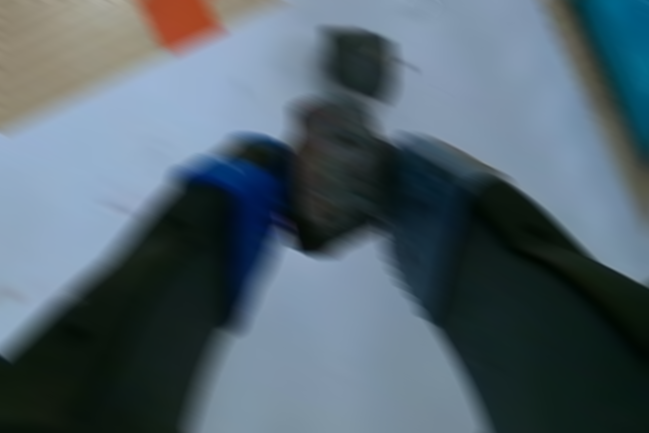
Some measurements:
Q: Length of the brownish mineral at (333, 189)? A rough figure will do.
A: approx. 35mm
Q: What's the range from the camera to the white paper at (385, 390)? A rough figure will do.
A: approx. 201mm
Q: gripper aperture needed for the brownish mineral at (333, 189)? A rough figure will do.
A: approx. 23mm
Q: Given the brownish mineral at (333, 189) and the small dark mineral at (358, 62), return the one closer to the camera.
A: the brownish mineral
